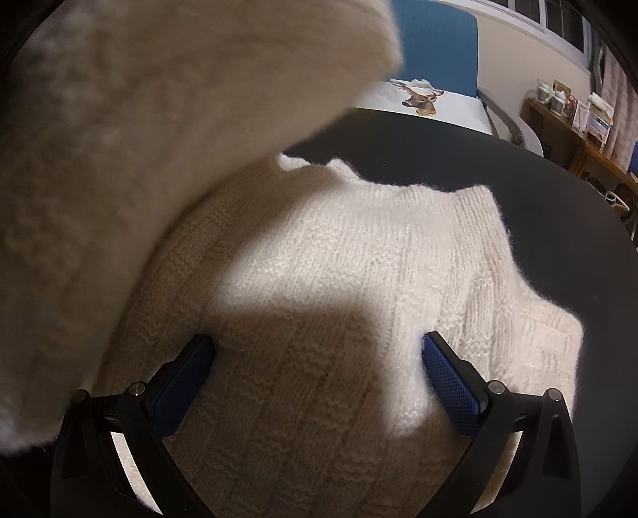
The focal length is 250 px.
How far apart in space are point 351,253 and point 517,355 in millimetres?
105

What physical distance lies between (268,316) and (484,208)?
0.155m

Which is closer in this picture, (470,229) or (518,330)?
(518,330)

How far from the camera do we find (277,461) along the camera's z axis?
0.073 meters

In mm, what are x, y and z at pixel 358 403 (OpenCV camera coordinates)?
(17, 54, 86)

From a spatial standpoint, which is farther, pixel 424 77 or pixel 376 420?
pixel 424 77

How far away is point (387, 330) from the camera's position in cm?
10.3

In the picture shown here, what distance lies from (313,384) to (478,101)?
2.972ft

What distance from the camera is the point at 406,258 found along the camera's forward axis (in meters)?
0.124

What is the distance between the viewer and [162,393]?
0.197 ft

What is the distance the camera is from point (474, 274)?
11.9 cm

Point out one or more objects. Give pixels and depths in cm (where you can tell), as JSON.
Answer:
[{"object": "blue panel", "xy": [435, 44]}, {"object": "white deer cushion", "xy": [423, 100], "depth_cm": 54.0}, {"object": "sweater", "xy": [339, 279], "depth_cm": 11.6}, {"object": "bench", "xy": [518, 179]}]

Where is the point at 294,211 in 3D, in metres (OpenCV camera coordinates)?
(-0.012, -0.032, 0.138)

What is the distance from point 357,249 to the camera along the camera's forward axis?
0.126 metres

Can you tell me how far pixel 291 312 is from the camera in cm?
10.6

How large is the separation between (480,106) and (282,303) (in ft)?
2.813

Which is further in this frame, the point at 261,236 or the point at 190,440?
the point at 261,236

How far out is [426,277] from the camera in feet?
0.391
